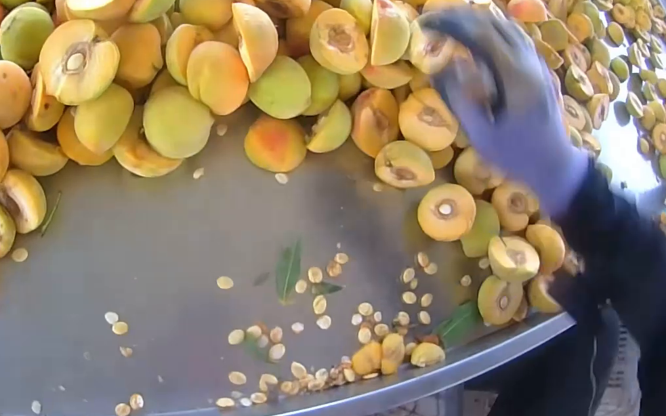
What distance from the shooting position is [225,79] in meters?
0.308

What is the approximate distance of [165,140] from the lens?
0.302m

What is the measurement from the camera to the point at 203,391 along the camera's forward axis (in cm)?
31.8

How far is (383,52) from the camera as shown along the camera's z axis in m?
0.344

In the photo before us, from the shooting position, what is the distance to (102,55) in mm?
247

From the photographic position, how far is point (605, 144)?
655 millimetres

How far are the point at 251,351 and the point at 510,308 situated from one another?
0.289 m

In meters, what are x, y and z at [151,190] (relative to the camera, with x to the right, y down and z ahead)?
(-0.172, -0.016, 0.356)

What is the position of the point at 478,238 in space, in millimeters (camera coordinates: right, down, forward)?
(171, 37, 445)

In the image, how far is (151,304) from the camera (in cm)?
32.1

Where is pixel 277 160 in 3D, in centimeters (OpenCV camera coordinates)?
(-5.3, -4.5, 37.7)

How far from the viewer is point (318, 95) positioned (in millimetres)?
369

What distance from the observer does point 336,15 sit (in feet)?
1.129
